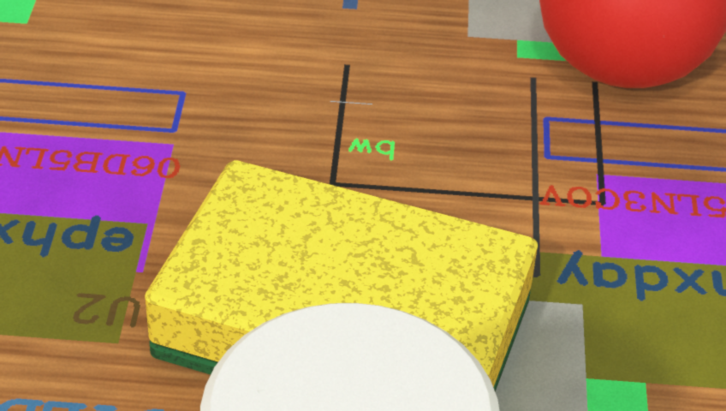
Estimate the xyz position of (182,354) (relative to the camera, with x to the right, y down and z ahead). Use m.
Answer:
(-0.054, 0.044, 0.460)

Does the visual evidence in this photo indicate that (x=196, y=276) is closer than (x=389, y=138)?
Yes

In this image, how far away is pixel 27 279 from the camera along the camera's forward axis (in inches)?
19.23

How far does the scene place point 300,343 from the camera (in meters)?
0.30

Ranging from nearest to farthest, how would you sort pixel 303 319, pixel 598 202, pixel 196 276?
pixel 303 319
pixel 196 276
pixel 598 202

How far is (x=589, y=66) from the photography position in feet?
1.79

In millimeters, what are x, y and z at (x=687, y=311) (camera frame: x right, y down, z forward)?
(103, 33, 488)

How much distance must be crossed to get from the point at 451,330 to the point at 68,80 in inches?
7.74

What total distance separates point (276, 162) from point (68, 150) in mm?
72

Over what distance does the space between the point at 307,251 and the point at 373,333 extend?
164 millimetres

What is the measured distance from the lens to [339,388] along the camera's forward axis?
0.29 meters

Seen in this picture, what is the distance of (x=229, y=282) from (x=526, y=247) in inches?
3.56

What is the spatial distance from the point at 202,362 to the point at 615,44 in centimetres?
18.5

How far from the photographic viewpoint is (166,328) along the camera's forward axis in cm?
45.3

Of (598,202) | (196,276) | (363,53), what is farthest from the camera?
(363,53)

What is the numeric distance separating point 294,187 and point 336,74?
0.10m

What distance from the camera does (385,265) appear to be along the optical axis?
46.0 cm

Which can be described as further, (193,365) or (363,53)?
(363,53)

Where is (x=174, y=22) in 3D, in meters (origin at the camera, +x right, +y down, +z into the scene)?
(-0.072, -0.070, 0.590)

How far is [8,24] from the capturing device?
0.58 m

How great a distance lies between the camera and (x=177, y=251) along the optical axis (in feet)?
1.51

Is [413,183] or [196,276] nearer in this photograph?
[196,276]

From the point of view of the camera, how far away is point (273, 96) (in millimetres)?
559
